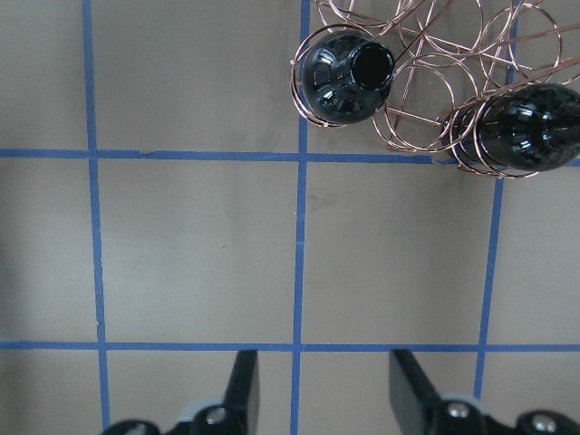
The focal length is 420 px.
How much farther than the point at [392, 361] is the point at [477, 198] from the camera? Answer: 0.361 meters
How far does the camera sit from the point at [197, 43]? Answer: 0.473 meters
What distance separates the point at [279, 236] from the camera? Answer: 0.511 meters
distance from camera to the point at [417, 323]? Answer: 0.532 meters
What depth would a depth sensor at the camera report for the point at [52, 377]? Answer: 0.535 meters
